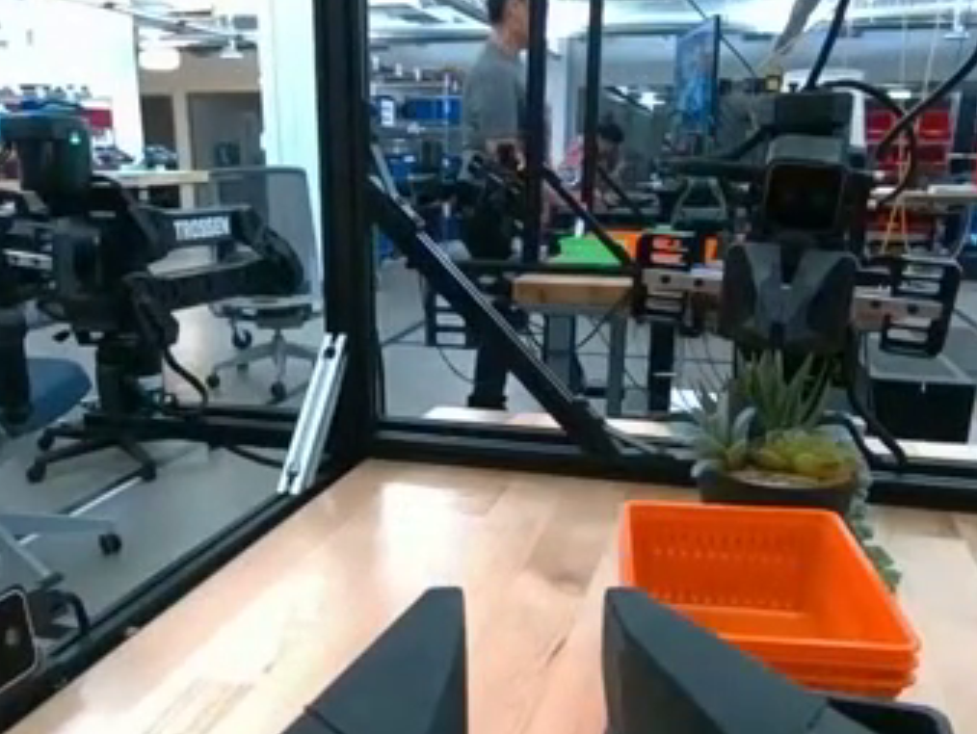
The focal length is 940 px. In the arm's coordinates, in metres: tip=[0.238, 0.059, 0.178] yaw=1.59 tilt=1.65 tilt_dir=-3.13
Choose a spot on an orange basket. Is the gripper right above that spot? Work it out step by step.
Orange basket: pixel (761, 567)
Going straight down, the gripper lands: below the picture
Gap right in the picture ≈ 0.149 m
Gap up in the picture ≈ 0.367 m
Picture right, in the arm's axes = (cos(yaw), sin(yaw)) = (cos(1.59), sin(1.59)) = (-0.019, 1.000)
Picture up, in the arm's axes = (-sin(yaw), cos(yaw)) = (-1.000, -0.019)
Move = gap right × picture right + gap up × picture up = 0.149 × (-0.019, 1.000) + 0.367 × (-1.000, -0.019) = (-0.370, 0.142) m
Goal = tip + move = (0.238, 0.059) + (-0.370, 0.142) = (-0.132, 0.201) m
Distance to move = √((-0.370)² + 0.142²) = 0.396 m
Lined up (within 0.02 m)? 0.396 ≥ 0.02, so no
